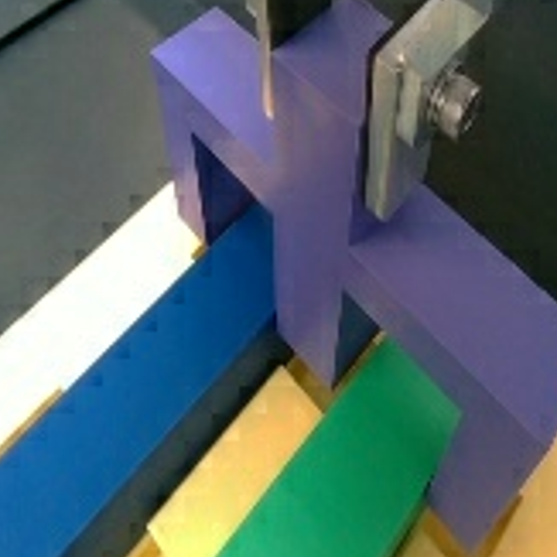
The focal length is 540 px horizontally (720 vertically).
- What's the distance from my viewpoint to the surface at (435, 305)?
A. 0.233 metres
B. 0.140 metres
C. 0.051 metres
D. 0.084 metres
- B
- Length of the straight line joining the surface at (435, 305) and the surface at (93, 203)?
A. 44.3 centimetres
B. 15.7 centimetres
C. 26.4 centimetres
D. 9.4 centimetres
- C
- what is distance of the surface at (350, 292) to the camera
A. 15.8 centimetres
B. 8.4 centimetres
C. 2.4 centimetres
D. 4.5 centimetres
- A
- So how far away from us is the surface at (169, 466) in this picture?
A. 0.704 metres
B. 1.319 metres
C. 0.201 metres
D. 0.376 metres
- C
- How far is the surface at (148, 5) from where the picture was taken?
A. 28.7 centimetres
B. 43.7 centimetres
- B
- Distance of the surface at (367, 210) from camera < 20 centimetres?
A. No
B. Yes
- B
